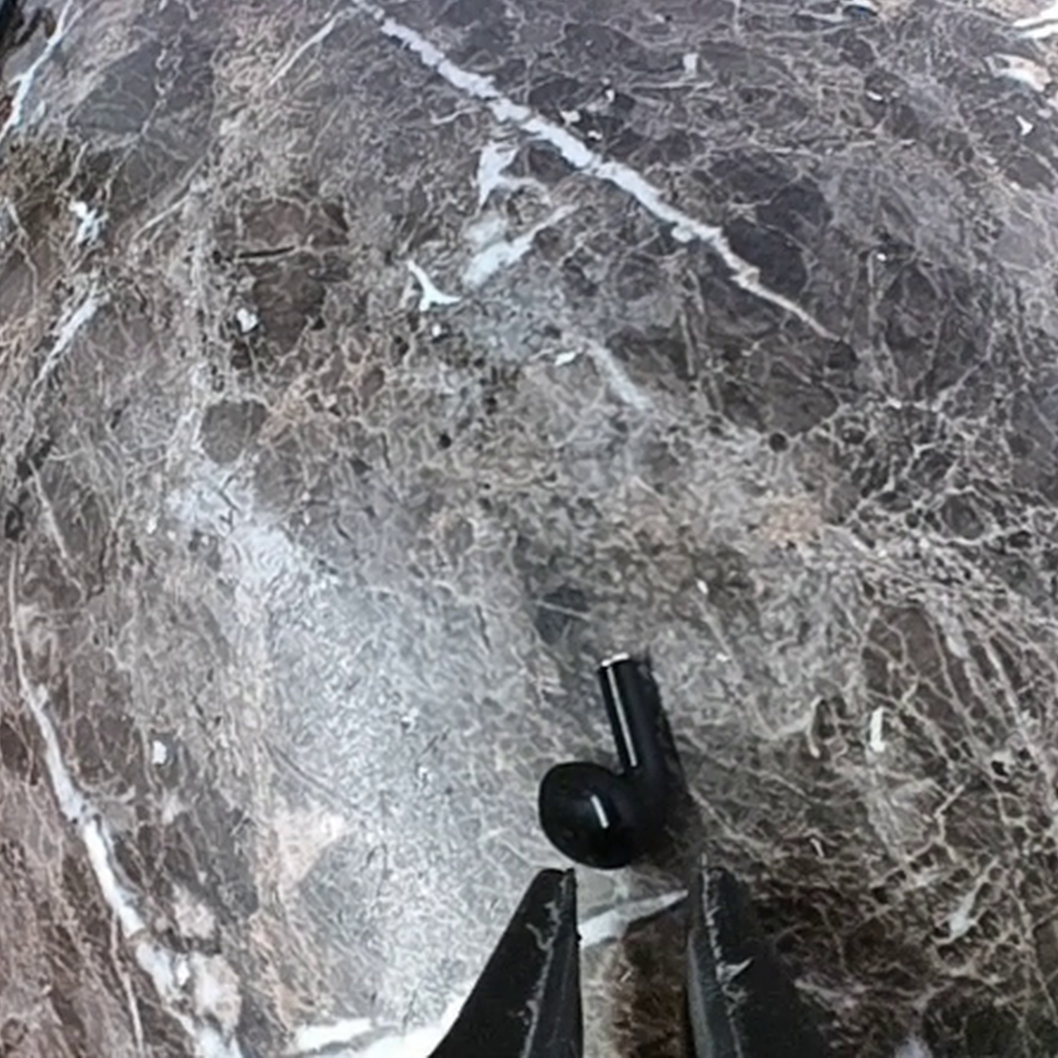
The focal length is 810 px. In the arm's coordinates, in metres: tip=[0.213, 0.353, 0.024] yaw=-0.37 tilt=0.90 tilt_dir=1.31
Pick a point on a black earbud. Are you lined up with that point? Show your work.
Black earbud: at (606, 819)
Spot straight below the gripper: (646, 897)
Gap right in the image ≈ -0.004 m
Gap up in the image ≈ 0.011 m
Image right, in the arm's axes = (cos(yaw), sin(yaw)) = (cos(-0.37), sin(-0.37)) = (0.932, -0.362)
Image up, in the arm's axes = (-sin(yaw), cos(yaw)) = (0.362, 0.932)
Move = gap right · image right + gap up · image up = -0.004 · (0.932, -0.362) + 0.011 · (0.362, 0.932) = (0.000, 0.012) m
New position = tip + move = (0.213, 0.353) + (0.000, 0.012) = (0.213, 0.365) m
Length of the move = √(0.000² + 0.012²) = 0.012 m
Lined up (within 0.02 m)? 0.012 < 0.02, so yes
